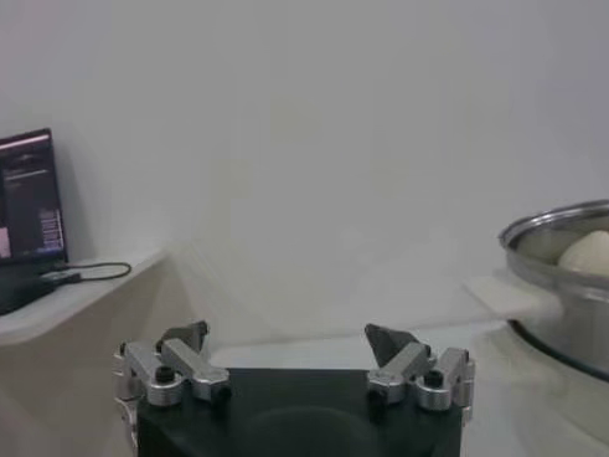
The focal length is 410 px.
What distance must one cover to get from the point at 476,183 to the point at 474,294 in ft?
1.25

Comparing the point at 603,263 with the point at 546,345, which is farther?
the point at 603,263

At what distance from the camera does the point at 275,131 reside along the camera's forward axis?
0.70 meters

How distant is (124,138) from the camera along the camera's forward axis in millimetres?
738

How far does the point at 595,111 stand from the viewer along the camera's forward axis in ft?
2.12

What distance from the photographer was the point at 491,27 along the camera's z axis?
64.3 centimetres

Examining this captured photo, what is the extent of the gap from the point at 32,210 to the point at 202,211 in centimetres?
32.8

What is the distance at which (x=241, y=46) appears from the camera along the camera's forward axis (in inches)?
27.17

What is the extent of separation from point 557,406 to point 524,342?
0.169ft

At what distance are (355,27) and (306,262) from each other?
1.297 ft

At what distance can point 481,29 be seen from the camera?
2.117 ft

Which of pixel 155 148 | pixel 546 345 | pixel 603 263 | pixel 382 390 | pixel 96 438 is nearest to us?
pixel 382 390

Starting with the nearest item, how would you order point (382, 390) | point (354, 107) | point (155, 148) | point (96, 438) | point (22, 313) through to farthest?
1. point (382, 390)
2. point (22, 313)
3. point (354, 107)
4. point (155, 148)
5. point (96, 438)

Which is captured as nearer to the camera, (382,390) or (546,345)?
(382,390)

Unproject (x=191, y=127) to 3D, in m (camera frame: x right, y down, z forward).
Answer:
(-0.203, -0.181, 0.720)

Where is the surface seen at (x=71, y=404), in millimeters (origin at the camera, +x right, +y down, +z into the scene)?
(-501, 377, 831)

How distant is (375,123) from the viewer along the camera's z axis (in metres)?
0.68

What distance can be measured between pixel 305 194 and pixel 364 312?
0.755 ft

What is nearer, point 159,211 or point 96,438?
point 159,211

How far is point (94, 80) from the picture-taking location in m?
0.73

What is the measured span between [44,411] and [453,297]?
0.88 meters

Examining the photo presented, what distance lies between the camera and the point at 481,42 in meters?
0.65

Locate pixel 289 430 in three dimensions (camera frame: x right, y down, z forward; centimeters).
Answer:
(-0.5, 6.5, 13.0)
